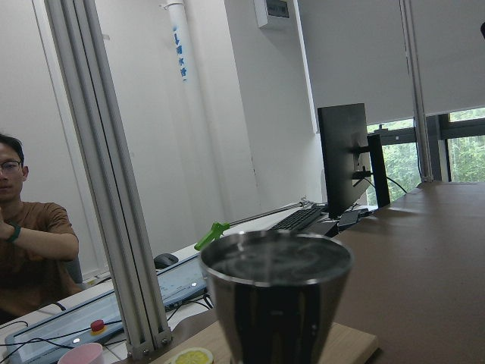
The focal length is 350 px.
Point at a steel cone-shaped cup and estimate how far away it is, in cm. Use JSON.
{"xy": [278, 318], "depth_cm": 9.8}
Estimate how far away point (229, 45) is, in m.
2.388
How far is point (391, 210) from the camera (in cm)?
109.1
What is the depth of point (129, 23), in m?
2.595
